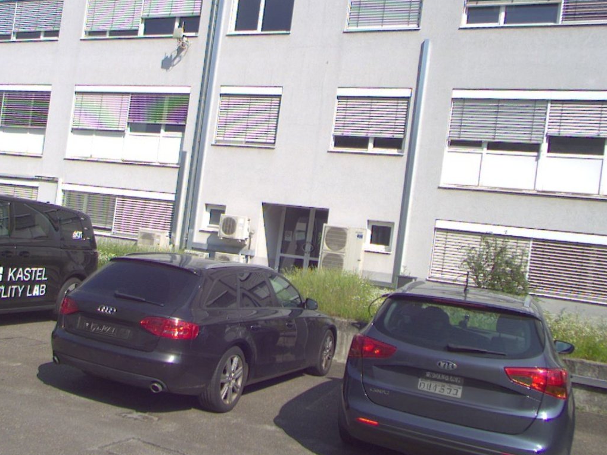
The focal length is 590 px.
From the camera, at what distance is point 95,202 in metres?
17.9

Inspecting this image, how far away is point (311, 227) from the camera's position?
1740cm

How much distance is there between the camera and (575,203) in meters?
13.8

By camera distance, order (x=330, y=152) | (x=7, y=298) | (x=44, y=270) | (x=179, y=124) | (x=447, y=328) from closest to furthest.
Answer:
(x=447, y=328) < (x=7, y=298) < (x=44, y=270) < (x=330, y=152) < (x=179, y=124)

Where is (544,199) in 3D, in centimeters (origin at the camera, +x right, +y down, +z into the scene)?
(538, -58, 1404)

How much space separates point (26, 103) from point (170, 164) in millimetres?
10040

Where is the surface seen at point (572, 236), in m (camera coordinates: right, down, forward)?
(5.91, 0.21, 13.81)

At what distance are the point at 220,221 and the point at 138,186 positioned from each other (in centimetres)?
328

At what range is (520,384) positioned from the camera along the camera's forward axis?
413 cm

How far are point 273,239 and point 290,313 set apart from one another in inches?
403

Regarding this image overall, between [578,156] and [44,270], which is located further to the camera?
[578,156]

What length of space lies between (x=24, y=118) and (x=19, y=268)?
1716 centimetres

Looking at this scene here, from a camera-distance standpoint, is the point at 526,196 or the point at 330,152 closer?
the point at 526,196

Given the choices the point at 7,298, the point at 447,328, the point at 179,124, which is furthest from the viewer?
the point at 179,124

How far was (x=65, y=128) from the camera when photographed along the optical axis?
60.2ft

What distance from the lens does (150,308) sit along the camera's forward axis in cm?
508

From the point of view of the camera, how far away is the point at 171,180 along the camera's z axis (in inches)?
669

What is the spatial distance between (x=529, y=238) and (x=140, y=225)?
1051cm

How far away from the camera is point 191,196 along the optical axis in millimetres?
16678

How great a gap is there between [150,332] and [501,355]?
279 cm

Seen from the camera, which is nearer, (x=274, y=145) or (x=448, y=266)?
(x=448, y=266)

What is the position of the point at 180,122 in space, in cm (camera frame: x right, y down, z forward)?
(-422, -346, 1988)

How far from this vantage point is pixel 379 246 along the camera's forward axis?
1520cm
